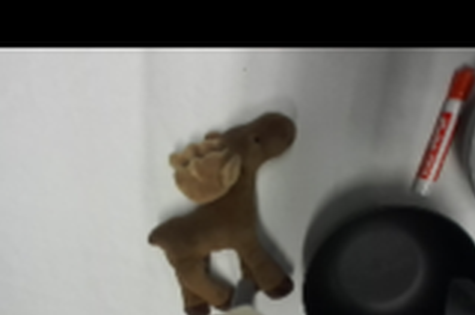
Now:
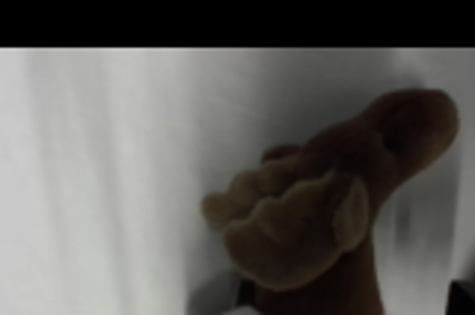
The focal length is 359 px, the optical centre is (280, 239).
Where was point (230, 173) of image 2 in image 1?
[189, 143]
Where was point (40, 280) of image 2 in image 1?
[81, 189]
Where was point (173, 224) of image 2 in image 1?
[156, 167]
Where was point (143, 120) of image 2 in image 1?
[146, 109]
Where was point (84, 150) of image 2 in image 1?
[113, 120]
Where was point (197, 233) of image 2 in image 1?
[169, 174]
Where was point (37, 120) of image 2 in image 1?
[90, 101]
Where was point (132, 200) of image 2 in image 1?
[135, 151]
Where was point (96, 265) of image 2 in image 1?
[112, 184]
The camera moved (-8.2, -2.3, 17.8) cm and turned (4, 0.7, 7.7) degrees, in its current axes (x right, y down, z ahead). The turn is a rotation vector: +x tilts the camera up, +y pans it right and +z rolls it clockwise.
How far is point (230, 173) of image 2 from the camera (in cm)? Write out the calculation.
Match in image 1: (189, 143)
Lens distortion: small
Corrected for the turn = (189, 143) rotated by (-4, -0.7, -7.7) degrees = (175, 182)
Shift in x = 175 - 230 = -55 px
Pixels from centre = 175 - 280 = -105 px
Depth = (focal length * move right - pixels from centre * move ahead) / shift = (359 * (-8.2) - (-105) * 17.8) / (-55) = (-2943.8 - (-1869)) / (-55) = -1074.8 / (-55) = 19.5 cm
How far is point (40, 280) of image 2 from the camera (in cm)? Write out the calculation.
Match in image 1: (81, 189)
Lens distortion: small
Corrected for the turn = (81, 189) rotated by (-4, -0.7, -7.7) degrees = (73, 241)
Shift in y = 241 - 280 = -39 px
Pixels from centre = 241 - 239 = 2 px
Depth = (focal length * move down - pixels from centre * move ahead) / shift = (359 * (-2.3) - 2 * 17.8) / (-39) = (-825.7 - 35.6) / (-39) = -861.3 / (-39) = 22.1 cm
